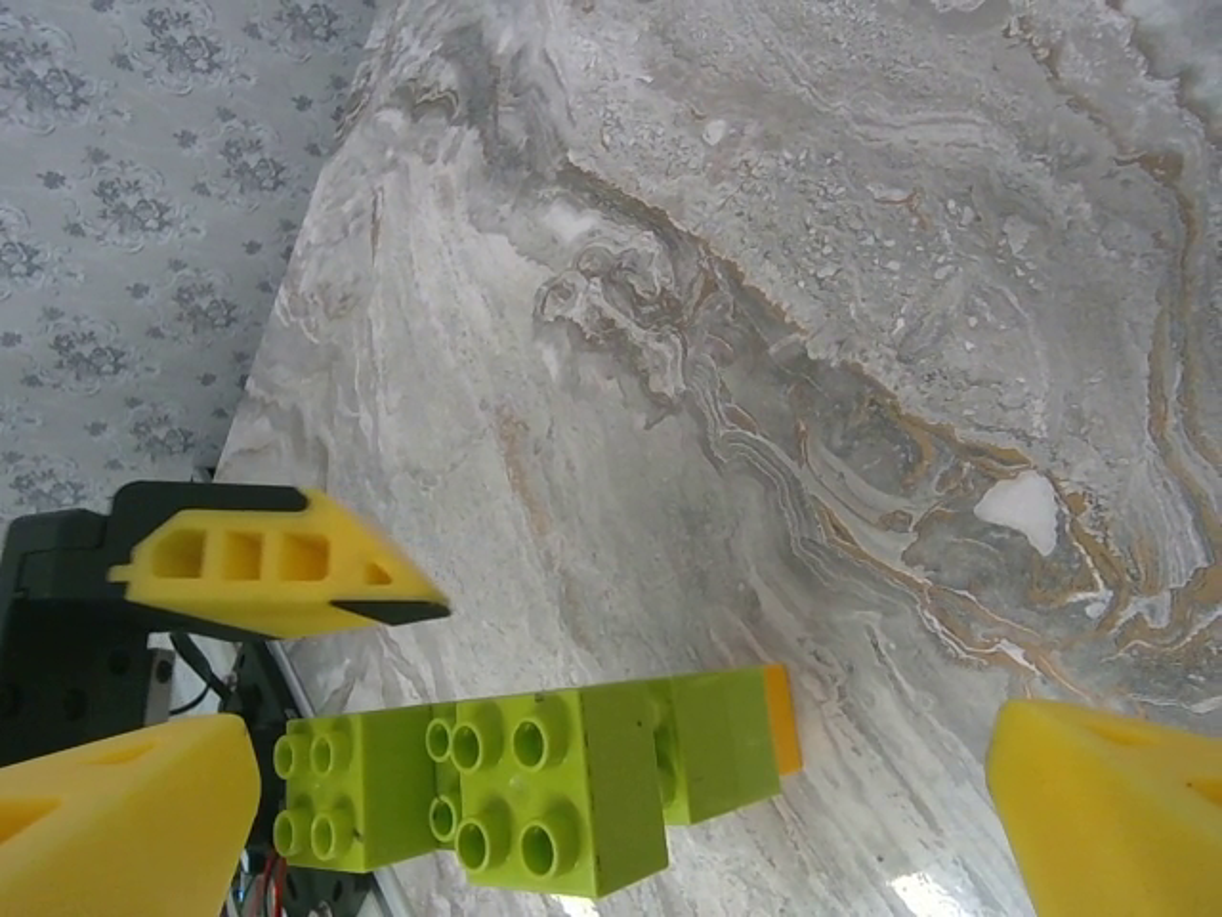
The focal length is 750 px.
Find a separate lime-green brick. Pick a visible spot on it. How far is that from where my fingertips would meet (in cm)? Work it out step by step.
Where the fingertips would meet: at (621, 741), depth ≈ 9.3 cm
Separate lime-green brick: at (358, 778), depth ≈ 15.5 cm
Ahead = object depth - fingertip depth = 15.5 - 9.3 = 6.2 cm
Right of the fingertips ≈ -5.5 cm
Down from the fingertips ≈ 3.1 cm
Straight-line distance = sqrt(ahead^2 + right^2 + down^2) = sqrt(6.2^2 + (-5.5)^2 + 3.1^2) = 8.8 cm
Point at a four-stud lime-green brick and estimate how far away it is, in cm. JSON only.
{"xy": [554, 791], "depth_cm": 12.6}
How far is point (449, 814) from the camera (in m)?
0.163
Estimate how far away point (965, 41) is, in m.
0.221
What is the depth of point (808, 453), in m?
0.238
